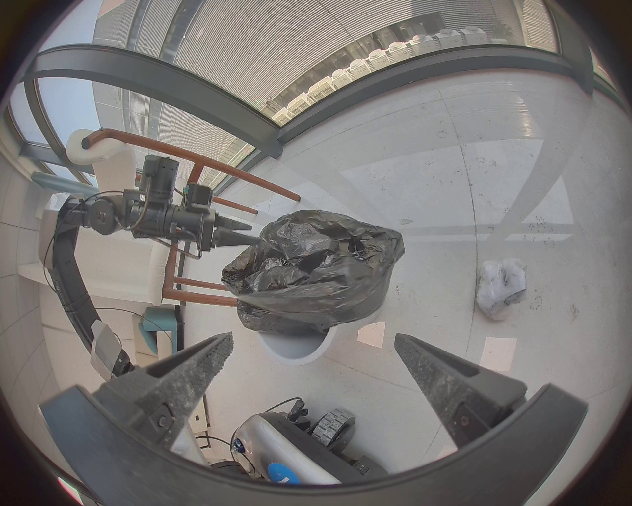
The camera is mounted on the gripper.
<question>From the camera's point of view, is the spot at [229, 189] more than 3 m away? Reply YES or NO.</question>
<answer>NO</answer>
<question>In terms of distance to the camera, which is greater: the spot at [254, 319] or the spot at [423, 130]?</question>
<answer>The spot at [423, 130]</answer>
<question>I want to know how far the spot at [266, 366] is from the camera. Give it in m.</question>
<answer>0.646 m</answer>
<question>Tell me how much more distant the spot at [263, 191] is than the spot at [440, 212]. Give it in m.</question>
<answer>0.571 m</answer>
